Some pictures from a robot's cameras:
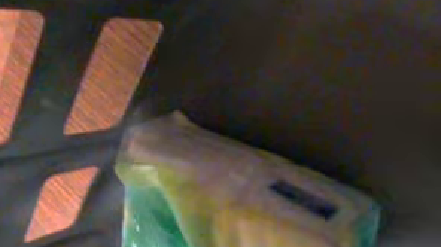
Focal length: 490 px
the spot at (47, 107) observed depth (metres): 0.087
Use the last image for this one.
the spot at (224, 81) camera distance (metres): 0.101
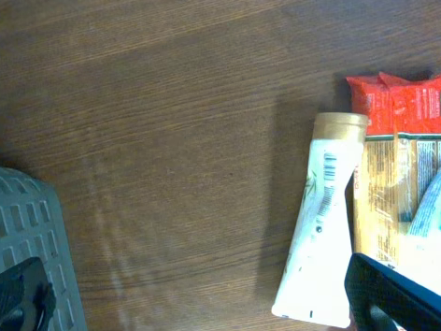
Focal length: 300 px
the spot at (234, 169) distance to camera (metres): 0.342
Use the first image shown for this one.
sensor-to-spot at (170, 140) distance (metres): 0.095
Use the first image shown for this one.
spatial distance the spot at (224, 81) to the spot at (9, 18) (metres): 0.042
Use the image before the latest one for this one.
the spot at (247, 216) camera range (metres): 0.078
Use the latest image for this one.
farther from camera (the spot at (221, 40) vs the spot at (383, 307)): spot at (221, 40)
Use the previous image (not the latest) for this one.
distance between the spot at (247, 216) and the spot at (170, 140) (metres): 0.025
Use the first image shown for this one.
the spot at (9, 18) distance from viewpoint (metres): 0.071
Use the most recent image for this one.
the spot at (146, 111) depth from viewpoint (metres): 0.346
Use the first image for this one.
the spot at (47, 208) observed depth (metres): 0.106
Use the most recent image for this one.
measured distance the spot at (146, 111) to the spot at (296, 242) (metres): 0.217
